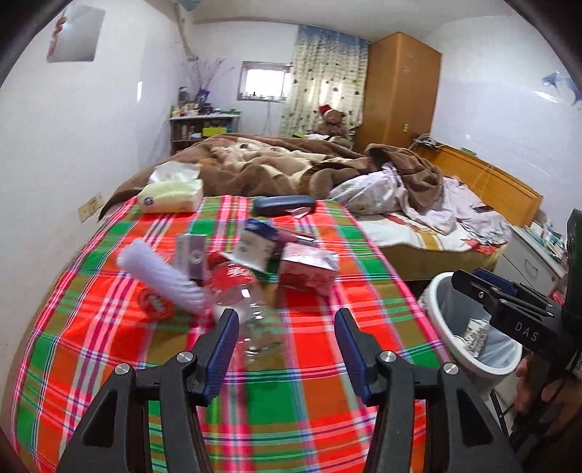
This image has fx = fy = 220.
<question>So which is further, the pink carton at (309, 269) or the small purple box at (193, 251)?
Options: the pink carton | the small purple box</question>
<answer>the pink carton</answer>
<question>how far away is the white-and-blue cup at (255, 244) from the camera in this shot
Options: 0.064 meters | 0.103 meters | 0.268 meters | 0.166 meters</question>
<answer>0.268 meters</answer>
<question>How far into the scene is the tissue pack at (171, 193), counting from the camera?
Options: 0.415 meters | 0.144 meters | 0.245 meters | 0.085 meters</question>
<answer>0.415 meters</answer>
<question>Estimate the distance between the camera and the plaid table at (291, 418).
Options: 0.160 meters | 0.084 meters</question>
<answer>0.160 meters</answer>
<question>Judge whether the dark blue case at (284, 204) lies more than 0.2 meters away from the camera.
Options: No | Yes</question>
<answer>Yes</answer>
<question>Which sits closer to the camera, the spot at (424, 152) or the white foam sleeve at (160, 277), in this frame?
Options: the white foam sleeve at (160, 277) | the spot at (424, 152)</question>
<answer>the white foam sleeve at (160, 277)</answer>
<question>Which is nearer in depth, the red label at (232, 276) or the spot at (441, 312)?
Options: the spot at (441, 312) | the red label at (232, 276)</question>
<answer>the red label at (232, 276)</answer>
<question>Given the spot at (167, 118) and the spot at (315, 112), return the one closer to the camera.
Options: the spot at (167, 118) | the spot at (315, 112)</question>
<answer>the spot at (167, 118)</answer>
